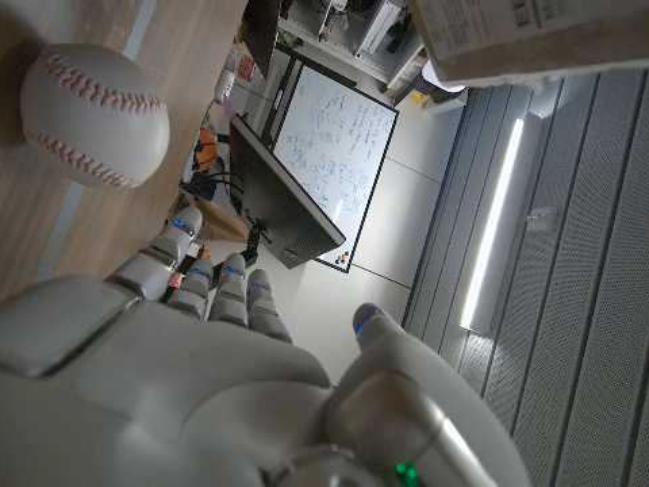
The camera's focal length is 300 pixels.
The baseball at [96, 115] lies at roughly 0.13m from the camera.
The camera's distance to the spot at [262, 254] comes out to 2.22m.
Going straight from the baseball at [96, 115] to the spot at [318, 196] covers 2.00m.
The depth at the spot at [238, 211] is 1.04m.
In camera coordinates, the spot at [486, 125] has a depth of 2.35m.
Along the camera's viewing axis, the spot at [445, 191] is 2.54m out.
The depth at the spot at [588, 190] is 1.54m.
